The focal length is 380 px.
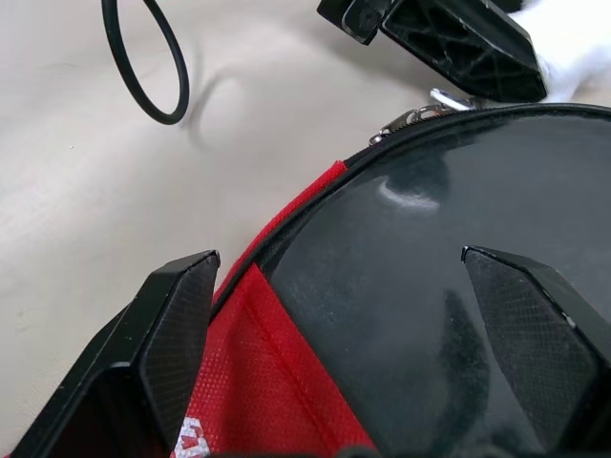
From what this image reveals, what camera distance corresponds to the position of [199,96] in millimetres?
212

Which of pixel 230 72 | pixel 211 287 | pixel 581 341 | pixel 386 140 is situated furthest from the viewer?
pixel 230 72

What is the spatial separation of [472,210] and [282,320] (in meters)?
0.077

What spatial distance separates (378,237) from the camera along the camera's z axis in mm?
129

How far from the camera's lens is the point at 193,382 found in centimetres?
7.9

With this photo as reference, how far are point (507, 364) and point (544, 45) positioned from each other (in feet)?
0.461

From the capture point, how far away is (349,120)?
18.7 cm

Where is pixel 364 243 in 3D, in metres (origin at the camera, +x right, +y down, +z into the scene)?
(0.021, 0.005, 0.127)

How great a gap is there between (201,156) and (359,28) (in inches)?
3.75

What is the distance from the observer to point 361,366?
109 mm

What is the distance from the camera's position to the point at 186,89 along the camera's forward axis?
0.687 feet

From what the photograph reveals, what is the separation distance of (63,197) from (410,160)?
159mm

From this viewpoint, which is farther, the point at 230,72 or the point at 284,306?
the point at 230,72

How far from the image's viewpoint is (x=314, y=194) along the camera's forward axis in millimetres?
135

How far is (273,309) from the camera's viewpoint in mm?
113

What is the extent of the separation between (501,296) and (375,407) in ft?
0.154

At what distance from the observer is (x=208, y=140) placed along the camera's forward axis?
19.3 cm

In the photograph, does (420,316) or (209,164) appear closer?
(420,316)

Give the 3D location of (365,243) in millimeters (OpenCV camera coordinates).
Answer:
(21, 5, 127)

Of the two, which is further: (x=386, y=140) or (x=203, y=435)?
(x=386, y=140)

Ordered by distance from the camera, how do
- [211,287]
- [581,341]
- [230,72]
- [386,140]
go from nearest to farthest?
[581,341] < [211,287] < [386,140] < [230,72]

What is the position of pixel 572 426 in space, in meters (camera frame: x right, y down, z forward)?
(0.046, 0.034, 0.064)

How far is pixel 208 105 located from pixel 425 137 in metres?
0.123
